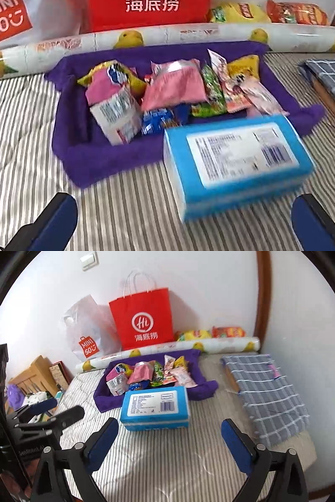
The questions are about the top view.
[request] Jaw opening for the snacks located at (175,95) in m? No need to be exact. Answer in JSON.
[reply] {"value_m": 0.08}
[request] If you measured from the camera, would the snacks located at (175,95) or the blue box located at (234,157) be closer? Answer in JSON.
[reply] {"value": "blue box"}
